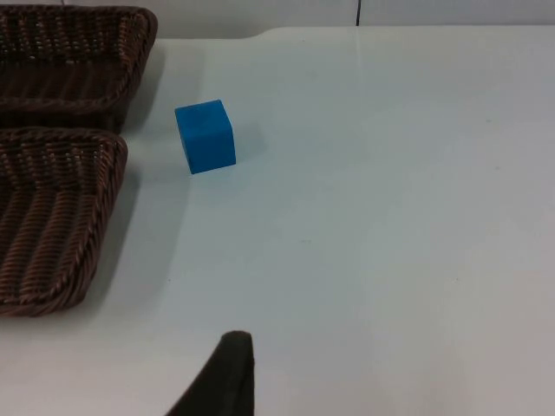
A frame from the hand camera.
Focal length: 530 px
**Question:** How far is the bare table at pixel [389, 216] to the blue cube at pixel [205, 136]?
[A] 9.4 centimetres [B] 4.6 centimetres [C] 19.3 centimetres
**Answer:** C

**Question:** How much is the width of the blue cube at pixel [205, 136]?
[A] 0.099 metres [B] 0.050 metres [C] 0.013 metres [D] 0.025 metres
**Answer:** B

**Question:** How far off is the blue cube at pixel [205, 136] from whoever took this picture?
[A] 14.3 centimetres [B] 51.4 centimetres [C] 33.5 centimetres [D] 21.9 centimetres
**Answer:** B

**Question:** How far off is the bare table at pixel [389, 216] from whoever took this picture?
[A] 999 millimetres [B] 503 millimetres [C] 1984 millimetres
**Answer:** B

